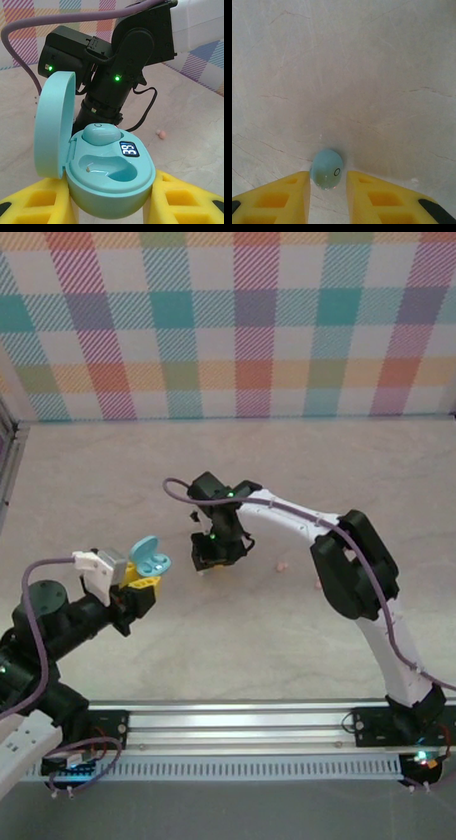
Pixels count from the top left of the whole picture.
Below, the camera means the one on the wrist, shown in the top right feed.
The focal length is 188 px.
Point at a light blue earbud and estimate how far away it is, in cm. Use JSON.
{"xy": [327, 169], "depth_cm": 9.5}
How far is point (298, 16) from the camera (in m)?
0.084
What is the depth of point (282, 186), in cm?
7.3
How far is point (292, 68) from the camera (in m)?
0.093
